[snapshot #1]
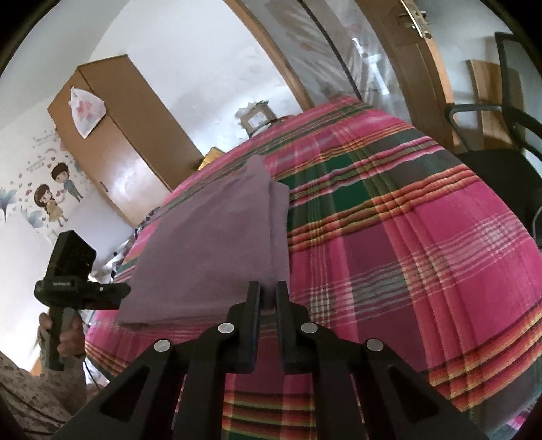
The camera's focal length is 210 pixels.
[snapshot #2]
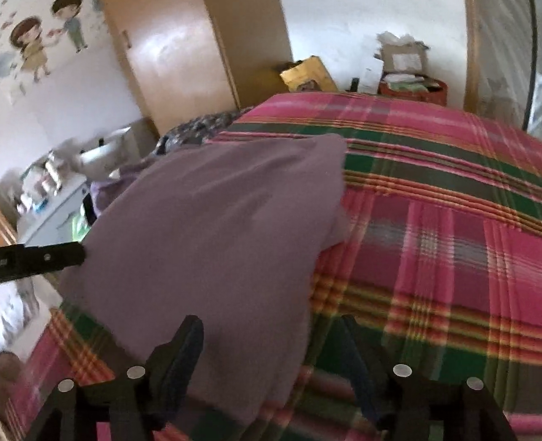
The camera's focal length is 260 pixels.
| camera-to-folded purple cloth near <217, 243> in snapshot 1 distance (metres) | 0.171 |
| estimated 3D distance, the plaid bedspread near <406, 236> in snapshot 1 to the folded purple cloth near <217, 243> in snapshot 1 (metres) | 0.147 |
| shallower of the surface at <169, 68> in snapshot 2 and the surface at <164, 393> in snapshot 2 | surface at <164, 393> in snapshot 2 |
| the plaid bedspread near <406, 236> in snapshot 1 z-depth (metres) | 0.123 |
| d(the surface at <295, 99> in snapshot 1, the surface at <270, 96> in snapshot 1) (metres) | 0.175 |
